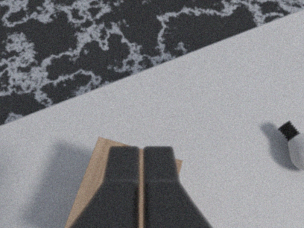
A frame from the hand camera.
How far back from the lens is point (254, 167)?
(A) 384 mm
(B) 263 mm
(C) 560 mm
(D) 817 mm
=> (B)
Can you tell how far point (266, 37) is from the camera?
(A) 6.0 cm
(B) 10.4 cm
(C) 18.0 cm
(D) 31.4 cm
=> (D)
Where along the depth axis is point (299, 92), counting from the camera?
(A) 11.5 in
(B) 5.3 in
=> (A)
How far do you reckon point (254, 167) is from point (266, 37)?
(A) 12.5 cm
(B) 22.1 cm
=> (A)
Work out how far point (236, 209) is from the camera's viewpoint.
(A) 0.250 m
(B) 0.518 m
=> (A)
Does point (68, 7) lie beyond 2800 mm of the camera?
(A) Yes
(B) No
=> (B)
